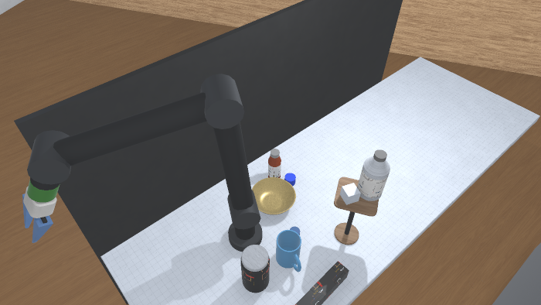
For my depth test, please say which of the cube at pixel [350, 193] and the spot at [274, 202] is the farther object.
the spot at [274, 202]
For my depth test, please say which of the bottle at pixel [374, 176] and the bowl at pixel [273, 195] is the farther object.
the bowl
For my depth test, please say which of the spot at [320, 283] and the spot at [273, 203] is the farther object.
the spot at [273, 203]
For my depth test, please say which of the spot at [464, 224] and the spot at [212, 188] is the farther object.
the spot at [464, 224]
